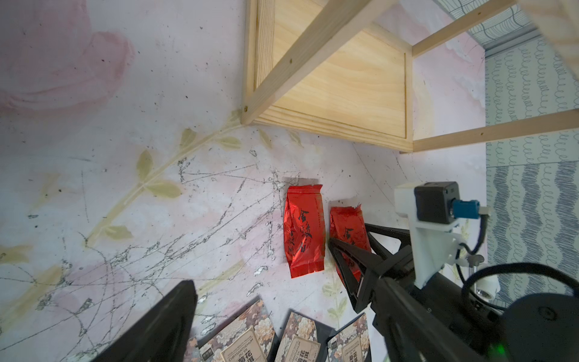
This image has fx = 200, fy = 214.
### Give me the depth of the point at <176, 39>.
20.6 cm

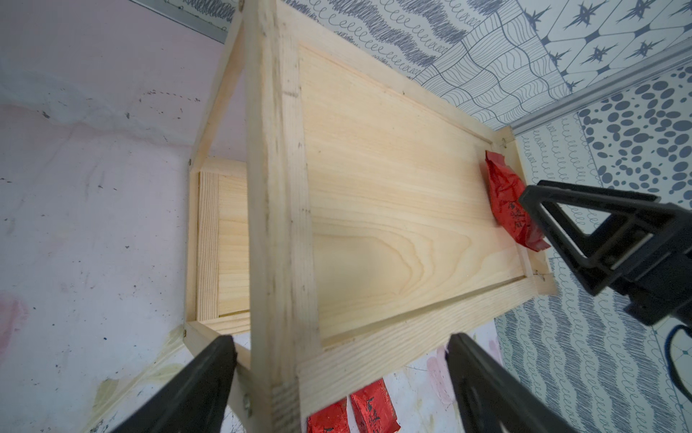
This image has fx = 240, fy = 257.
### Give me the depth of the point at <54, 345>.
19.1 cm

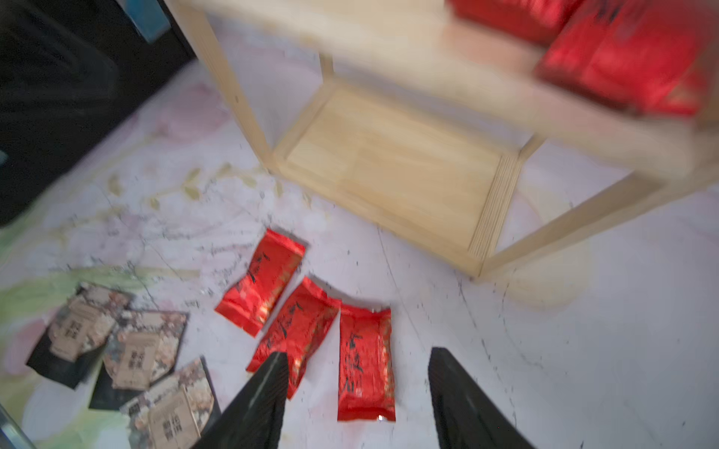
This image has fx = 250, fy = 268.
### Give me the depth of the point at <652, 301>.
28.4 cm

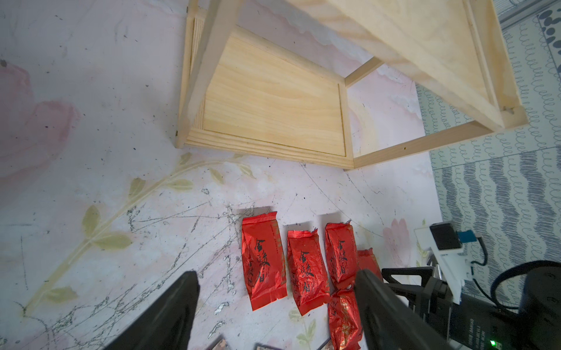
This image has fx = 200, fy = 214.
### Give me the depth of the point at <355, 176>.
40.6 cm

